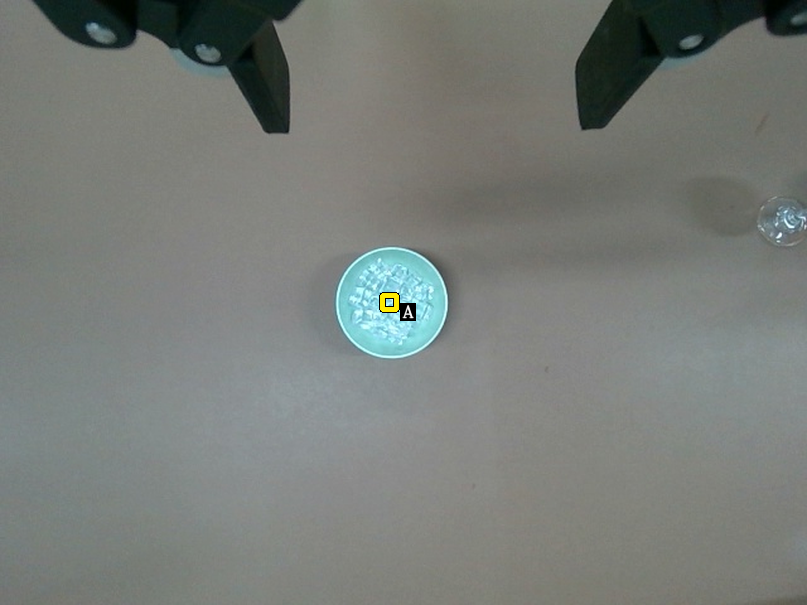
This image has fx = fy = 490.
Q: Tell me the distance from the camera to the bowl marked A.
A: 61.7cm
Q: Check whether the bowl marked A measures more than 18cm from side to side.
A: no
